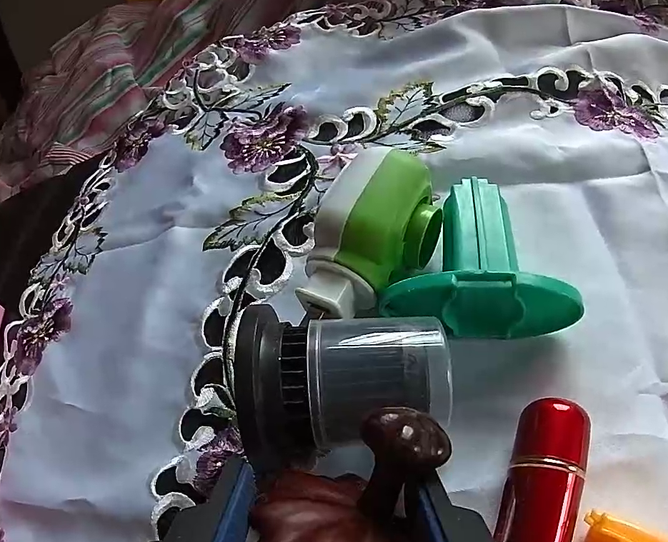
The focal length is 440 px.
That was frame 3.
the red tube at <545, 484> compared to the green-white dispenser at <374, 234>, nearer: the red tube
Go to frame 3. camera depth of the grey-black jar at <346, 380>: 12.6 cm
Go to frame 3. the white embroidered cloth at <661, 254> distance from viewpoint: 16.3 cm
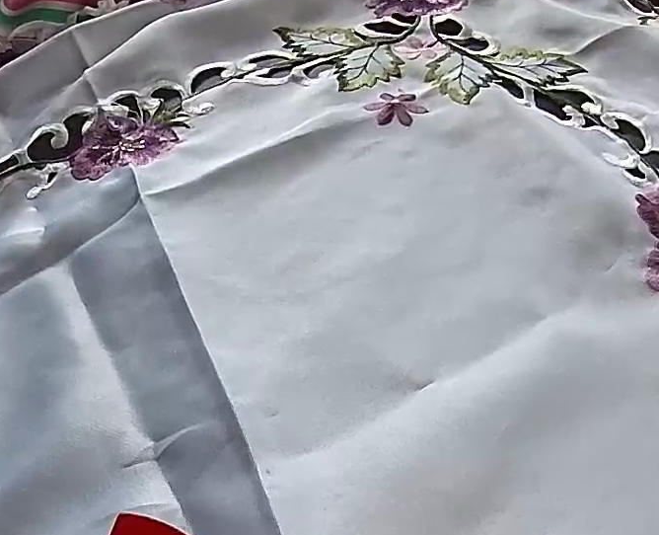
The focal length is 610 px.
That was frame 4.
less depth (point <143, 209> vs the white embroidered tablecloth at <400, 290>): the white embroidered tablecloth at <400, 290>
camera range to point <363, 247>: 23.8 cm
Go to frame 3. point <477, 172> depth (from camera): 22.0 cm
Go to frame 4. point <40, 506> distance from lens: 17.9 cm
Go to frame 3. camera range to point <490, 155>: 22.4 cm
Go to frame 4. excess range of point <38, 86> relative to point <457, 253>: 12.3 cm
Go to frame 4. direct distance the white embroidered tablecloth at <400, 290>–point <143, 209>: 12.2 cm
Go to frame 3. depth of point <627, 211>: 18.2 cm
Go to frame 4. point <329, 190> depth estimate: 26.1 cm
